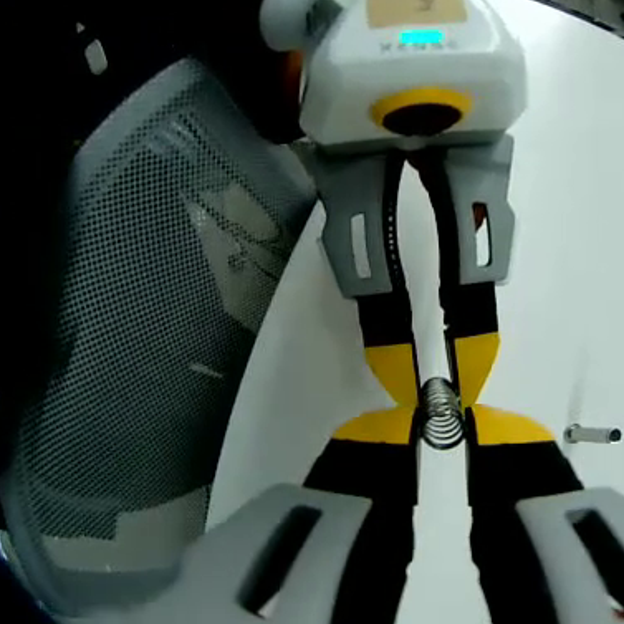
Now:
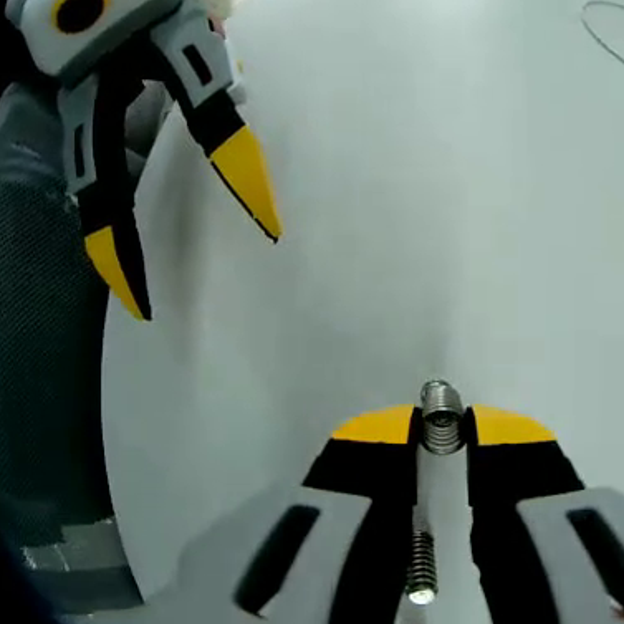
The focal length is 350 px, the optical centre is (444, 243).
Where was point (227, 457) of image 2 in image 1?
hidden
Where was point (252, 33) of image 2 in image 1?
hidden
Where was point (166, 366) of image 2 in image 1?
[344, 394]
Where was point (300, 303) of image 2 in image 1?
hidden
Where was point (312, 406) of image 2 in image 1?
hidden
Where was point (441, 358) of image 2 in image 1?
[577, 410]
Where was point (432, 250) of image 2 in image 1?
[581, 336]
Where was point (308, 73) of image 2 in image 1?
hidden
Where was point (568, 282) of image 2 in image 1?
out of view
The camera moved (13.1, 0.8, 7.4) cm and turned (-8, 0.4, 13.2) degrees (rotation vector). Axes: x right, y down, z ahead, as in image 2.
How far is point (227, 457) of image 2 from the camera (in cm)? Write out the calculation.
In image 1: hidden, so can't triangulate
Depth ≈ 15.0 cm
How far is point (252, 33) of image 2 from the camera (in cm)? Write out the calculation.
In image 1: hidden, so can't triangulate
Depth ≈ 26.2 cm
